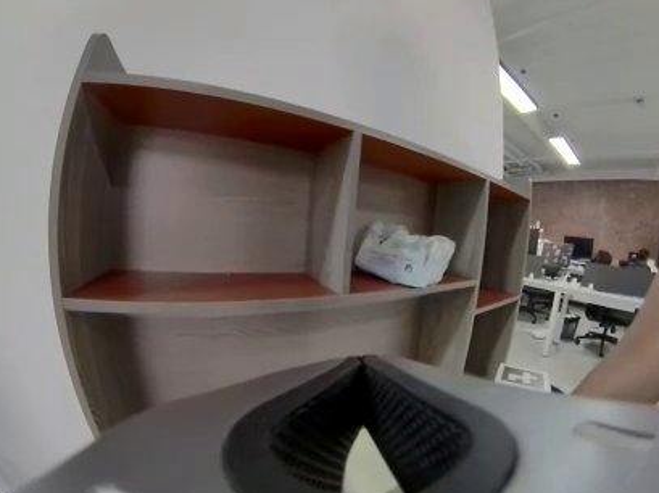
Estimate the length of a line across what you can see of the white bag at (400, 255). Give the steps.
Real size ≈ 14.9 cm
Edge pixels: (362, 245), (446, 267)
Apparent size = √((446 − 362)² + (267 − 245)²) = 87 px
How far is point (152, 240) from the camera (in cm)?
27.5
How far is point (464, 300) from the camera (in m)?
0.473
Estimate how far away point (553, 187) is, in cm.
414.9
